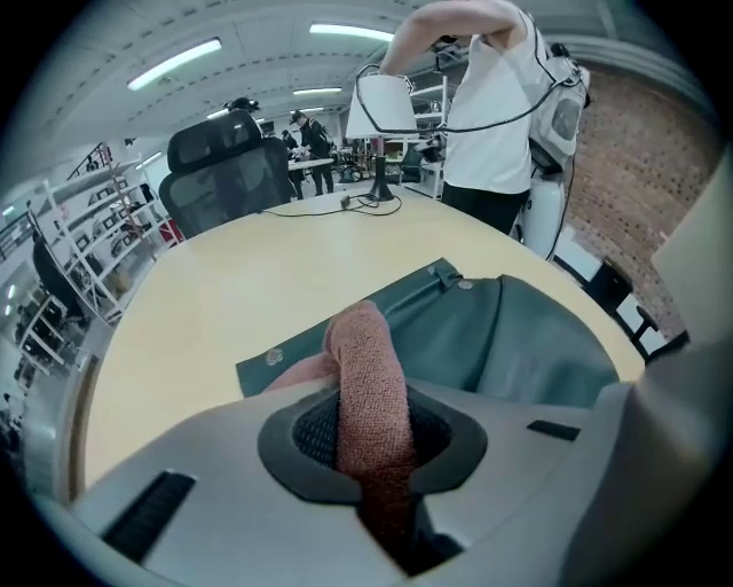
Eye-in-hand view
i need the depth for the reddish-brown cloth at (368, 390) 7.4 cm
Would you say the backpack at (515, 338) or the spot at (371, 272) is farther from the camera? the spot at (371, 272)
What is the Euclidean distance between the spot at (371, 272) and the reddish-brown cloth at (368, 390)? 21.0 cm
The spot at (386, 398) nearer to the lens than the spot at (446, 284)? Write 1 for yes and 0 for no. 1
camera to the spot at (373, 275) distance pls 26.4 cm
I'm wondering how far the backpack at (515, 338) is from the spot at (373, 275). 19.8 cm
Depth to the spot at (439, 366), please. 12.7 cm
